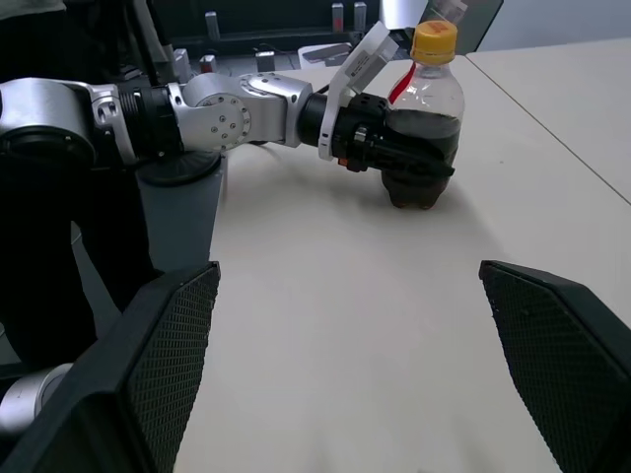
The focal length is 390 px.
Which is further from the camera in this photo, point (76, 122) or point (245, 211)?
point (245, 211)

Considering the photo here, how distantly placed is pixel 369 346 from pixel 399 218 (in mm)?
135

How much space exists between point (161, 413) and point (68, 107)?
312mm

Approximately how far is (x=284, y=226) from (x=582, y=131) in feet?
1.191

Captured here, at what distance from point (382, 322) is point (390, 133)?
15.8cm

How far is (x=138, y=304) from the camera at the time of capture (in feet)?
0.236

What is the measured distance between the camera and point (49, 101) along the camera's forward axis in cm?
29.1

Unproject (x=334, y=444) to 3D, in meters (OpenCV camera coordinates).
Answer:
(0.014, 0.119, 0.219)

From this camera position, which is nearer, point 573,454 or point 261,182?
point 573,454

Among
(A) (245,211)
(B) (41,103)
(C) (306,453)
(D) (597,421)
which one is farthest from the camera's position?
(A) (245,211)

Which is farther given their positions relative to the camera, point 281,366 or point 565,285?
point 281,366

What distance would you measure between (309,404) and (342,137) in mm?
214

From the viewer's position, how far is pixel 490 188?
0.376 meters

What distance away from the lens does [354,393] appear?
240mm

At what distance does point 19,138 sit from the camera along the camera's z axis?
10.79 inches

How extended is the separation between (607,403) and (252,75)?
357 millimetres

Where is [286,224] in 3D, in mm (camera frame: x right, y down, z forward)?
(-21, -11, 360)

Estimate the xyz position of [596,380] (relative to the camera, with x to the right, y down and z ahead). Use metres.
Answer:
(0.047, 0.024, 0.063)

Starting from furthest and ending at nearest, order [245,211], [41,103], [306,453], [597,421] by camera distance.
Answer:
[245,211], [41,103], [306,453], [597,421]

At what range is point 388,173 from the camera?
13.57 inches

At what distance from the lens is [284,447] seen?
219 mm

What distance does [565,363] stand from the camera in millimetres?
70

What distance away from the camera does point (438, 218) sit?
35.0cm
